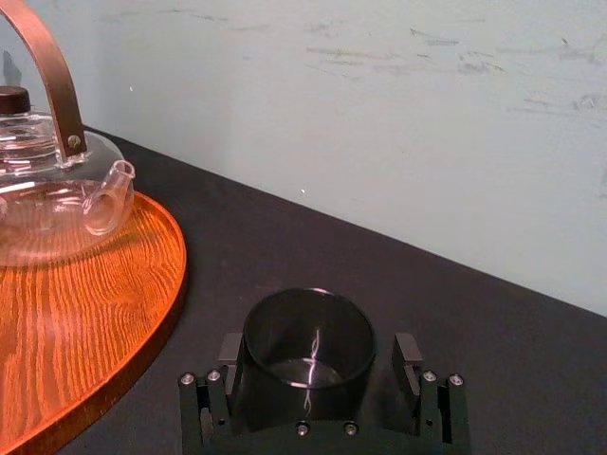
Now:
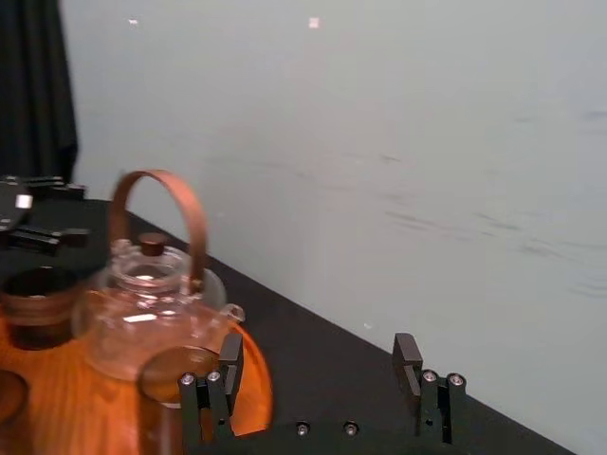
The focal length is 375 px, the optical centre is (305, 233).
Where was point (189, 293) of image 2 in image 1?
[65, 155]
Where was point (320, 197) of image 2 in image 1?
[234, 44]
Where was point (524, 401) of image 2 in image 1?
[462, 242]
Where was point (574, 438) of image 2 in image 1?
[508, 269]
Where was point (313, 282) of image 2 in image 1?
[241, 152]
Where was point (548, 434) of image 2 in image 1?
[485, 270]
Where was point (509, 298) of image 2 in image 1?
[449, 132]
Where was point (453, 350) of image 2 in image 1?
[392, 201]
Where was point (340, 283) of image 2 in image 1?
[270, 147]
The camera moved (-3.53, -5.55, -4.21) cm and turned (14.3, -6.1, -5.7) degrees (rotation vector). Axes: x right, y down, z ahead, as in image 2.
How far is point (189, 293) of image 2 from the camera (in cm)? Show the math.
In image 1: (65, 155)
Lens distortion: small
Without the rotation = (65, 155) rotated by (-14.3, 6.1, 5.7) degrees = (127, 232)
Shift in x = 127 - 189 = -62 px
Pixels from centre = 127 - 305 = -178 px
Depth = (focal length × move right - pixels from centre × move ahead) / shift = (375 × (-3.53) - (-178) × (-4.21)) / (-62) = (-1323.75 - 749.38) / (-62) = -2073.13 / (-62) = 33.4 cm
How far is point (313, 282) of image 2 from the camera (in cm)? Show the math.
In image 1: (241, 152)
Lens distortion: small
Without the rotation = (241, 152) rotated by (-14.3, 6.1, 5.7) degrees = (286, 243)
Shift in y = 243 - 282 = -39 px
Pixels from centre = 243 - 233 = 10 px
Depth = (focal length × move down - pixels from centre × move ahead) / shift = (375 × (-5.55) - 10 × (-4.21)) / (-39) = (-2081.25 - (-42.1)) / (-39) = -2039.15 / (-39) = 52.3 cm
